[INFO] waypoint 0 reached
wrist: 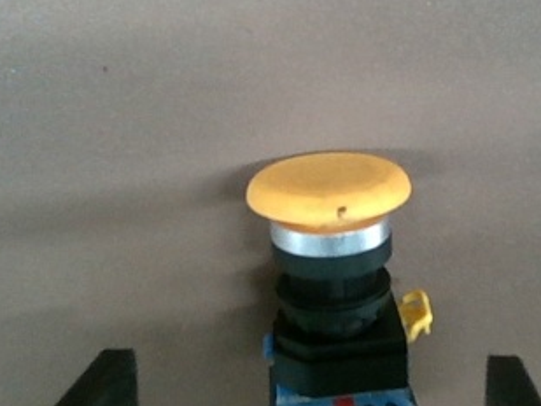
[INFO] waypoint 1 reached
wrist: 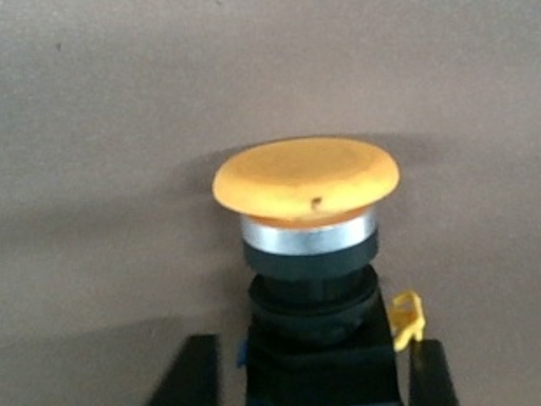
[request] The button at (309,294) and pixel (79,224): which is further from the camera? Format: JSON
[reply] {"estimate": "pixel (79,224)"}
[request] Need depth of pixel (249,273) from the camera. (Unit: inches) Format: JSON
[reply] {"estimate_in": 6.6}
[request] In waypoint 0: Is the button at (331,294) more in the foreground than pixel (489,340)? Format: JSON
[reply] {"estimate": true}
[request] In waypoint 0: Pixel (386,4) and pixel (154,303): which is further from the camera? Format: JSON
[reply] {"estimate": "pixel (154,303)"}
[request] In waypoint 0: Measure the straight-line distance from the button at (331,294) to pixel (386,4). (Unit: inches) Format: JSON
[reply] {"estimate_in": 2.8}
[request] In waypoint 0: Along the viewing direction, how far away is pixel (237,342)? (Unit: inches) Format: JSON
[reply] {"estimate_in": 7.6}
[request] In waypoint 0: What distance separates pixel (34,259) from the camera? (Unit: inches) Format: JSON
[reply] {"estimate_in": 7.3}
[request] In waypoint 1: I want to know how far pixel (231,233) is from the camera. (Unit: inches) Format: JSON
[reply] {"estimate_in": 6.5}
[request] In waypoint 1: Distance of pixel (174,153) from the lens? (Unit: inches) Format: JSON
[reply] {"estimate_in": 6.3}
